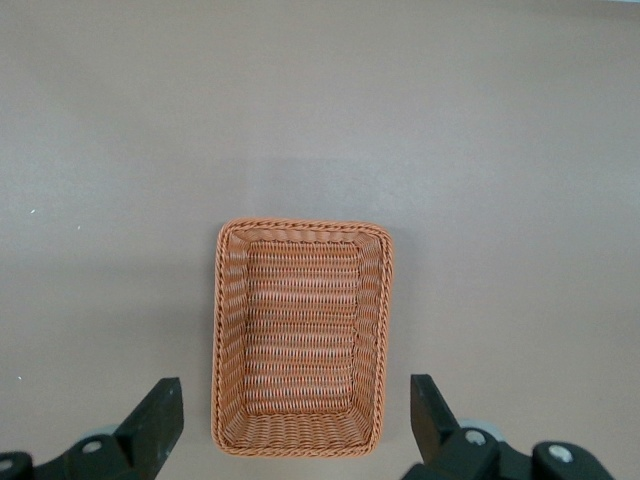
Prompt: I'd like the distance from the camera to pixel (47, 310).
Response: Roughly 58.3 cm from the viewpoint.

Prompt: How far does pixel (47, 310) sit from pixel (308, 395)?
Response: approx 42.1 cm

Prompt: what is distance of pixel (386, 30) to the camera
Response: Around 58.3 cm.

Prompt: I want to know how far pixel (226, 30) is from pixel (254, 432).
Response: ~60.2 cm

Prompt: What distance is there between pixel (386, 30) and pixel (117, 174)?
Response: About 46.0 cm.

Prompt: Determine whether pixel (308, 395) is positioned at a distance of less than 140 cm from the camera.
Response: Yes

